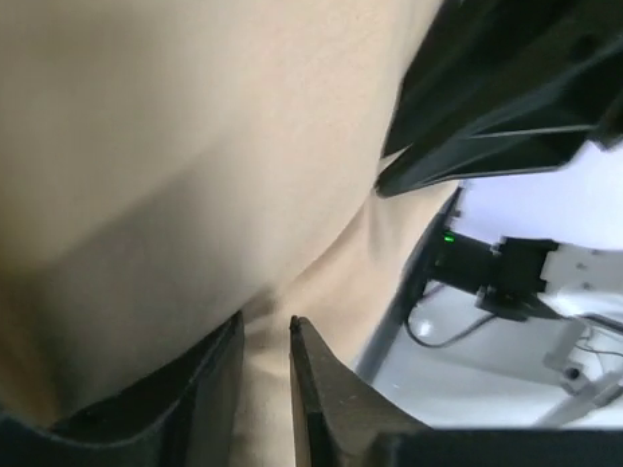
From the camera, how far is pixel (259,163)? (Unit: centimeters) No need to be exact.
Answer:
12 centimeters
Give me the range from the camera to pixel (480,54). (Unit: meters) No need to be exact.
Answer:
0.20 meters
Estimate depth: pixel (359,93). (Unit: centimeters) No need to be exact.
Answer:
15 centimeters
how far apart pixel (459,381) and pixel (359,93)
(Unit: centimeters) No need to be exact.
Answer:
122 centimeters
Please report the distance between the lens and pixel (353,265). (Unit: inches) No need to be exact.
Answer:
7 inches
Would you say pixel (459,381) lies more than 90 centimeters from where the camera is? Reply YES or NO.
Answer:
YES
